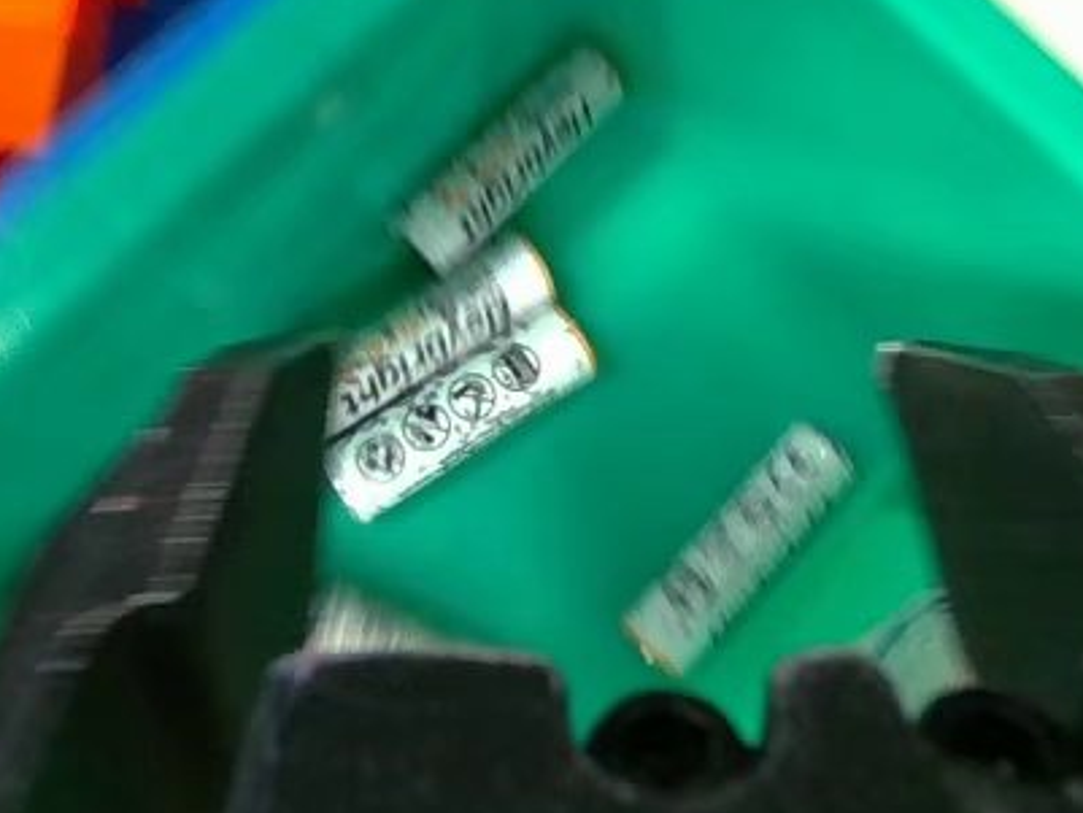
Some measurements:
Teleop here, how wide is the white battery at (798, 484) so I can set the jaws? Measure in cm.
1.4 cm

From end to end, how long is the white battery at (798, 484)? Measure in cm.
5.1 cm

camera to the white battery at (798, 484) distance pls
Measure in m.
0.195 m

